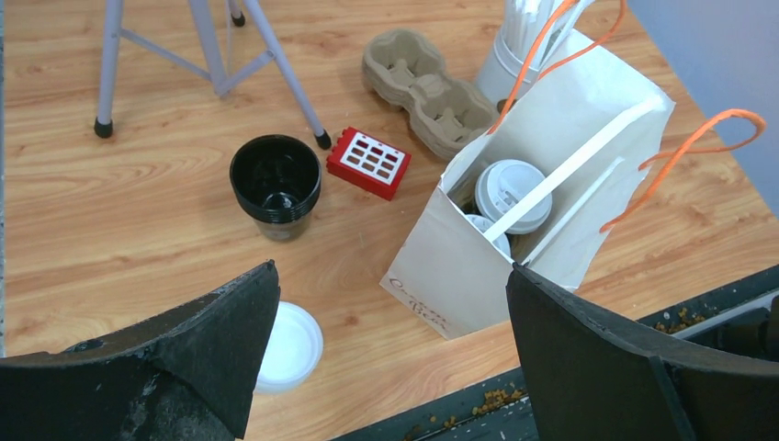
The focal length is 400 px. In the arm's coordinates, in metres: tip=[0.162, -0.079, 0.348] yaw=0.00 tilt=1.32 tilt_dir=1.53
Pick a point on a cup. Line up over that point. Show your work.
Cup: at (274, 165)
Where the gripper would land: (341, 361)
Error right in the image ≈ -0.093 m
Error up in the image ≈ 0.198 m
Image right, in the arm's axes = (cos(yaw), sin(yaw)) = (cos(0.00), sin(0.00)) = (1.000, 0.000)
Image up, in the arm's axes = (-sin(yaw), cos(yaw)) = (0.000, 1.000)
Move = error right × image right + error up × image up = -0.093 × (1.000, 0.000) + 0.198 × (0.000, 1.000) = (-0.093, 0.198) m
New position = tip + move = (0.162, -0.079) + (-0.093, 0.198) = (0.069, 0.119) m
Distance to move = √((-0.093)² + 0.198²) = 0.219 m
Lined up already (within 0.02 m)? 0.219 ≥ 0.02, so no
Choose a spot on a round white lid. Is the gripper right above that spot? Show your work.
Round white lid: at (296, 344)
Where the gripper would land: (341, 361)
Error right in the image ≈ -0.050 m
Error up in the image ≈ 0.012 m
Image right, in the arm's axes = (cos(yaw), sin(yaw)) = (cos(0.00), sin(0.00)) = (1.000, 0.000)
Image up, in the arm's axes = (-sin(yaw), cos(yaw)) = (0.000, 1.000)
Move = error right × image right + error up × image up = -0.050 × (1.000, 0.000) + 0.012 × (0.000, 1.000) = (-0.050, 0.012) m
New position = tip + move = (0.162, -0.079) + (-0.050, 0.012) = (0.112, -0.067) m
Distance to move = √((-0.050)² + 0.012²) = 0.051 m
Lined up (within 0.02 m)? 0.051 ≥ 0.02, so no
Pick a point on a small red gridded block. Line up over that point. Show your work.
Small red gridded block: at (366, 161)
Where the gripper would land: (341, 361)
Error right in the image ≈ 0.014 m
Error up in the image ≈ 0.249 m
Image right, in the arm's axes = (cos(yaw), sin(yaw)) = (cos(0.00), sin(0.00)) = (1.000, 0.000)
Image up, in the arm's axes = (-sin(yaw), cos(yaw)) = (0.000, 1.000)
Move = error right × image right + error up × image up = 0.014 × (1.000, 0.000) + 0.249 × (0.000, 1.000) = (0.014, 0.249) m
New position = tip + move = (0.162, -0.079) + (0.014, 0.249) = (0.176, 0.170) m
Distance to move = √(0.014² + 0.249²) = 0.249 m
Lined up already (within 0.02 m)? 0.249 ≥ 0.02, so no
